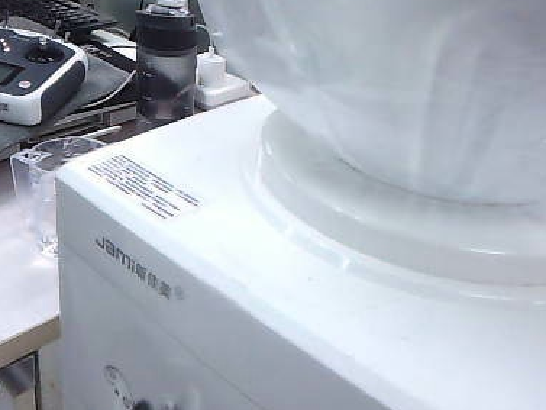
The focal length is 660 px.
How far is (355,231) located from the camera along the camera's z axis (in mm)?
301

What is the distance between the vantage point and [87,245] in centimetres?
34.3

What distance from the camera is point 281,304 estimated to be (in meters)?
0.27

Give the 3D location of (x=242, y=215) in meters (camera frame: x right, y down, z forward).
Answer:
(-0.015, 0.005, 0.322)

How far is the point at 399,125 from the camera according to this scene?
0.25 metres

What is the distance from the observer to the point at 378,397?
0.789ft

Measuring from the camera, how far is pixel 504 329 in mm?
271

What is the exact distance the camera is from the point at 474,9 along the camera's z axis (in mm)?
211

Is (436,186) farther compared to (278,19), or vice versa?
(436,186)

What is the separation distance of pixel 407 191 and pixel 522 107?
86 mm

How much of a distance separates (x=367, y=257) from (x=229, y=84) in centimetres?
71.6

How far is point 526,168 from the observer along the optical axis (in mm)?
254

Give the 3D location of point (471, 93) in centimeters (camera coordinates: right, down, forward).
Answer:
(6.7, -3.8, 23.0)

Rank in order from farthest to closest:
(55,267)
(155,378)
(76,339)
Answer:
(55,267) > (76,339) > (155,378)

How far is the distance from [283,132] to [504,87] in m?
0.15

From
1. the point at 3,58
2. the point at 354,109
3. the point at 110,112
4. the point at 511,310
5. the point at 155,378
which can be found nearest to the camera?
the point at 354,109

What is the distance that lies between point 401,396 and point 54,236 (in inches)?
18.40

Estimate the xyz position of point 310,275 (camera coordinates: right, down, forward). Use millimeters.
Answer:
(16, 30, 288)

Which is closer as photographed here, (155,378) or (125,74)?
(155,378)

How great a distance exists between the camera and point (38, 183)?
0.64 m

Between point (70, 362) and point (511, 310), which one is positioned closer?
point (511, 310)

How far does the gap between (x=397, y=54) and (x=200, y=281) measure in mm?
127

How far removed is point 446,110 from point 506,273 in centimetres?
8.7
